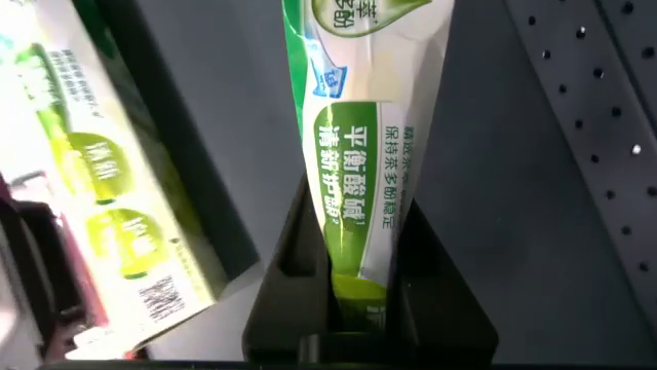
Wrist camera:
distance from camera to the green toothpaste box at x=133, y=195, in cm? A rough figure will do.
The depth of the green toothpaste box at x=133, y=195 is 14 cm.
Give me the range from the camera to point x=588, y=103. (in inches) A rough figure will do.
The depth of point x=588, y=103 is 8 in.
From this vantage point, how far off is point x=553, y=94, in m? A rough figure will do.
From the lens, point x=553, y=94 is about 0.23 m away.
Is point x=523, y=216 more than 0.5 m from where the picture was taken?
no
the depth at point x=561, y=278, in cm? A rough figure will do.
The range from the camera to point x=561, y=278 is 22 cm.
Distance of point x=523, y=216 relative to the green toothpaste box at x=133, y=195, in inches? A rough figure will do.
The actual distance between the green toothpaste box at x=133, y=195 and point x=523, y=216 is close to 9 in.
